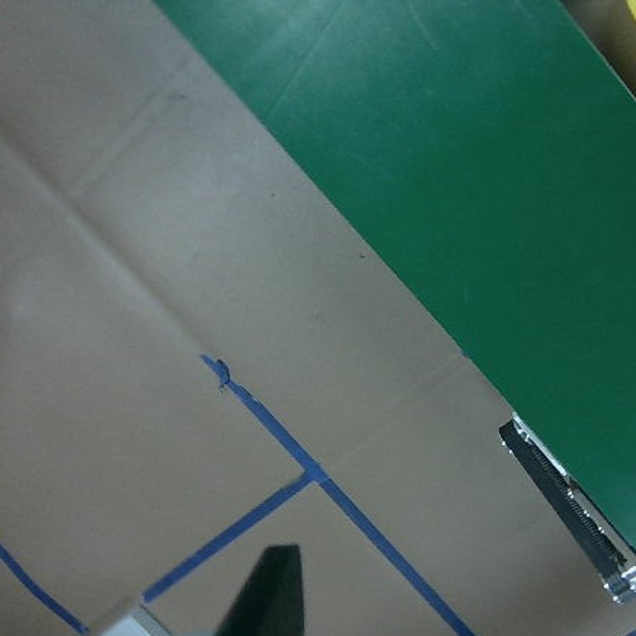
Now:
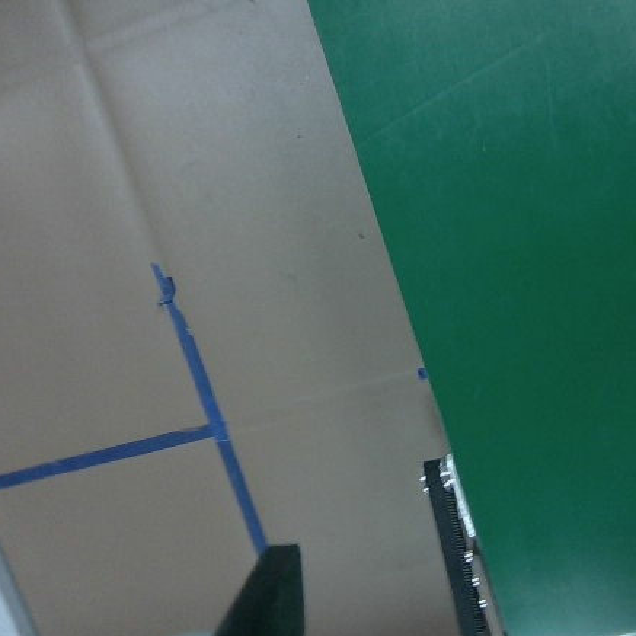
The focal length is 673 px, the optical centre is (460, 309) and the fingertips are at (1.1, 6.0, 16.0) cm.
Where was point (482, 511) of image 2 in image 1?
[564, 449]
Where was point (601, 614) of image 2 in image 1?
out of view
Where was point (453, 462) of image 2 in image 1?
[519, 417]
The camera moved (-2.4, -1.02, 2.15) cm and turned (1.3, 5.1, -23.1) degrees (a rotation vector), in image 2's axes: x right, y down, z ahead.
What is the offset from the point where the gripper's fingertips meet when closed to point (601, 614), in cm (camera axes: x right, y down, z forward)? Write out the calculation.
In image 1: out of view, so can't triangulate
Depth ≈ 35.6 cm
Right of the camera = (x − centre x) × depth / focal length = (601 − 460) × 35.6 / 673 = 7.5 cm
Down from the camera = (y − centre y) × depth / focal length = (614 − 309) × 35.6 / 673 = 16.1 cm
From the fingertips = (right, down, depth) − fingertips = (7.5, 16.1, 35.6) − (1.1, 6.0, 16.0) = (6.4, 10.1, 19.6) cm
Between the fingers? no
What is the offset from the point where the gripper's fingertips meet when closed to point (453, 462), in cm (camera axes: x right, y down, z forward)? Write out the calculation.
In image 1: (519, 417)
Lens distortion: small
Corrected for the turn = (519, 417) rotated by (-1.3, -5.1, 23.1) degrees = (410, 435)
Disparity in x = 410 − 453 = -43 px
Pixels from centre = 410 − 460 = -50 px
Depth = (focal length × move right − pixels from centre × move ahead) / disparity = (673 × (-2.4) − (-50) × 2.15) / (-43) = (-1615.2 − (-107.5)) / (-43) = -1507.7 / (-43) = 35.1 cm
Right of the camera = (x − centre x) × depth / focal length = (453 − 460) × 35.1 / 673 = -0.4 cm
Down from the camera = (y − centre y) × depth / focal length = (462 − 309) × 35.1 / 673 = 8.0 cm
From the fingertips = (right, down, depth) − fingertips = (-0.4, 8.0, 35.1) − (1.1, 6.0, 16.0) = (-1.5, 2.0, 19.1) cm
Between the fingers? no
